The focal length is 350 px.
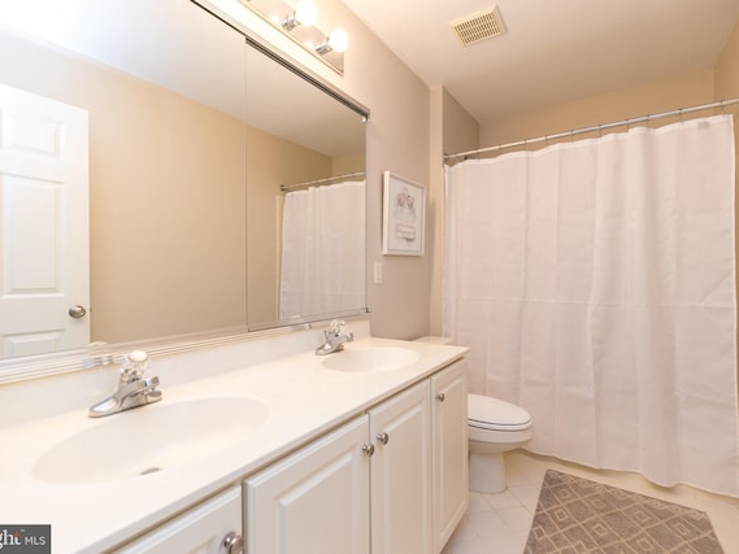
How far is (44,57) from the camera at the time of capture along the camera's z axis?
2.71 feet

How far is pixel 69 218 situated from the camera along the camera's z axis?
2.81 ft

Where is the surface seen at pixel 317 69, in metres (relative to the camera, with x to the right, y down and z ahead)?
(-0.22, -0.90, 1.53)

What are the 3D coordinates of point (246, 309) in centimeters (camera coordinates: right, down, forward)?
(-43, 12, 126)

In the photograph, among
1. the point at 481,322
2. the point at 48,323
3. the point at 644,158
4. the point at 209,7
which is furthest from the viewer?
the point at 481,322

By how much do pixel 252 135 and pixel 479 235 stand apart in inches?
59.0

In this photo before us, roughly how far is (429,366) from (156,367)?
0.83 m

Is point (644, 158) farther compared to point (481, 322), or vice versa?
point (481, 322)

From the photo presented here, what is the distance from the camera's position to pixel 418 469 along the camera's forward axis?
1152mm

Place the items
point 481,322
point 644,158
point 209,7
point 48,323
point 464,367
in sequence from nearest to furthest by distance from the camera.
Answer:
point 48,323, point 209,7, point 464,367, point 644,158, point 481,322

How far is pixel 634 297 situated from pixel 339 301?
58.9 inches

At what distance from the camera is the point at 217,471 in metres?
0.58

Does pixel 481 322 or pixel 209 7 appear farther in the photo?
pixel 481 322

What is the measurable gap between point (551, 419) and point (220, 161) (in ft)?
7.01

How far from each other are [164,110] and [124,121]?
127 mm

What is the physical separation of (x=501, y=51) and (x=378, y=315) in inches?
63.9

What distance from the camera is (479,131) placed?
115 inches

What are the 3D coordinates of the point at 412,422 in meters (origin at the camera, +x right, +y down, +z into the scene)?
(0.14, 0.46, 1.12)

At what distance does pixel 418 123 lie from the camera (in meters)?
2.22

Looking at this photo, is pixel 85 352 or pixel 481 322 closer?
pixel 85 352

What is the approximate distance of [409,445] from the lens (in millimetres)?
1105

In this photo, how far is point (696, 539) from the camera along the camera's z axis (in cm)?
146

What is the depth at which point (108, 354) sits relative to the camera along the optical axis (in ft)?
2.95
